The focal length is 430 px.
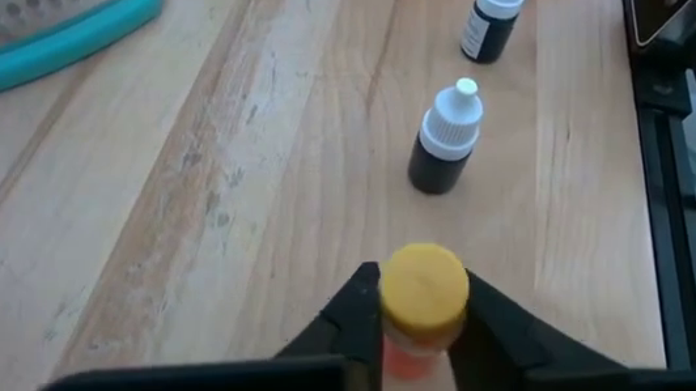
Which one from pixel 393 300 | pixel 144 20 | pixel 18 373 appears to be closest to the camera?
pixel 393 300

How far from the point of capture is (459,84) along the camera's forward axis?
11.8 cm

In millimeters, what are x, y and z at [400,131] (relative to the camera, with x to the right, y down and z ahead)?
(21, -25, 166)

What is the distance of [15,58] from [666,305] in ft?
0.824

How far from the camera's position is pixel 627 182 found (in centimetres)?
15.8

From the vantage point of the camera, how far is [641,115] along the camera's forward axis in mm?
173

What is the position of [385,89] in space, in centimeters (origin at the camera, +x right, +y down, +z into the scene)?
(1.6, -4.4, 17.5)

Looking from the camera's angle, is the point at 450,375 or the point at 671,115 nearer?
the point at 450,375

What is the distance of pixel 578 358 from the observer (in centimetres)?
5.8

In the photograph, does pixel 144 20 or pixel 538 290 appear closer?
pixel 538 290

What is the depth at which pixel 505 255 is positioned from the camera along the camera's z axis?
0.470 feet

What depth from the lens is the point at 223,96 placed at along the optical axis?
171 millimetres

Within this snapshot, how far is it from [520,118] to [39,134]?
183 mm

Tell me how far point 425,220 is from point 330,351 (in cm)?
9.2

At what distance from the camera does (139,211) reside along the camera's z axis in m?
0.148

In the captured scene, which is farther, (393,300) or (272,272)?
(272,272)

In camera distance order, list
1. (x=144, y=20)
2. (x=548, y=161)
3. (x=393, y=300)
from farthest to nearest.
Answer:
1. (x=144, y=20)
2. (x=548, y=161)
3. (x=393, y=300)

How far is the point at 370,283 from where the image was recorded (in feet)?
0.299

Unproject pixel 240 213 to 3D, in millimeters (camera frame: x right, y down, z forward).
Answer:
(-37, 6, 148)

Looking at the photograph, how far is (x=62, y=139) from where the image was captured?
160 millimetres

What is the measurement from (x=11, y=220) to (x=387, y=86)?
0.141m

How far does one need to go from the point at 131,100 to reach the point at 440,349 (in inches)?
5.90

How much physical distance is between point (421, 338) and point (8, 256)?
136 millimetres
